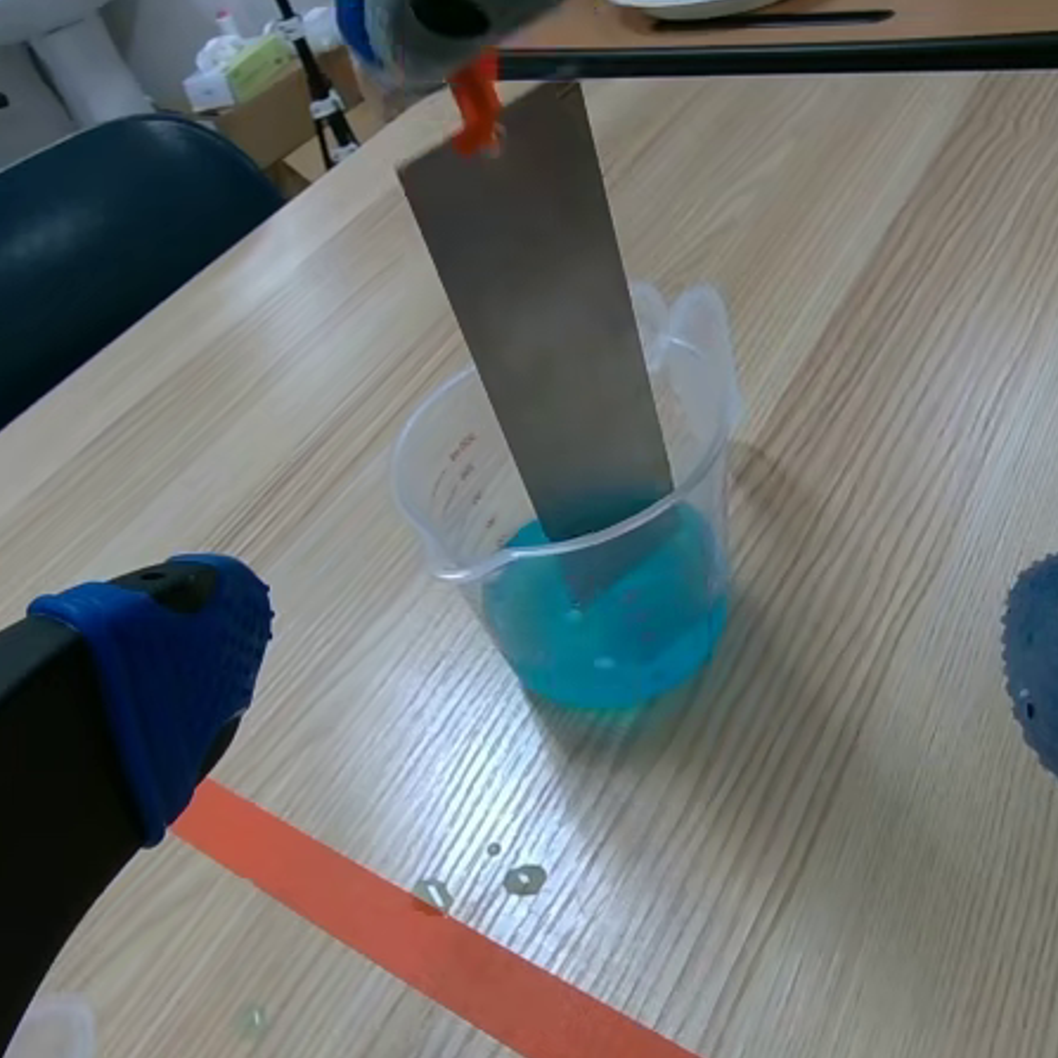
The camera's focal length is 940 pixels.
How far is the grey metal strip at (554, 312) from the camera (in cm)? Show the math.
Actual size ~ 4.0 cm
Opposite edges: (466, 347), (625, 285)
Size in pixels = sqrt((625 - 466)**2 + (347 - 285)**2) = 171 px
Depth = focal length * actual size / size in pixels = 940 * 4.0 / 171 = 22.0 cm
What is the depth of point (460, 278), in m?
0.205
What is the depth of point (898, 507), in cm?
31.7
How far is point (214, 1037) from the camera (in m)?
0.250
